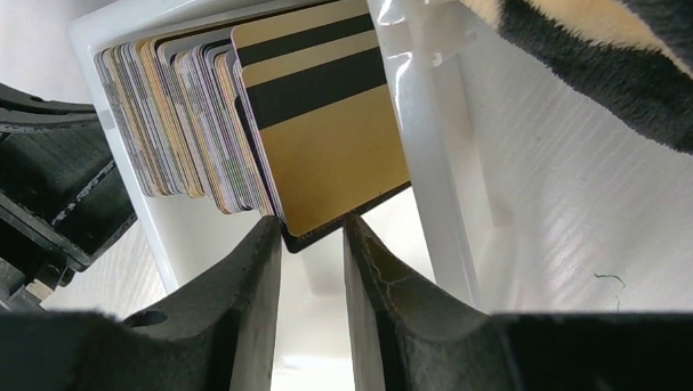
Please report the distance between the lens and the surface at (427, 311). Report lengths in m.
0.079
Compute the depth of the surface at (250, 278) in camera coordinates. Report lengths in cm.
9.5
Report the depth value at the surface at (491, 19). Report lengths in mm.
121
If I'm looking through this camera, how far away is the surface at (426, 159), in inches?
5.2
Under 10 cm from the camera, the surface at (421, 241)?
no
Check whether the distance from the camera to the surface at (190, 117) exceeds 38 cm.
no
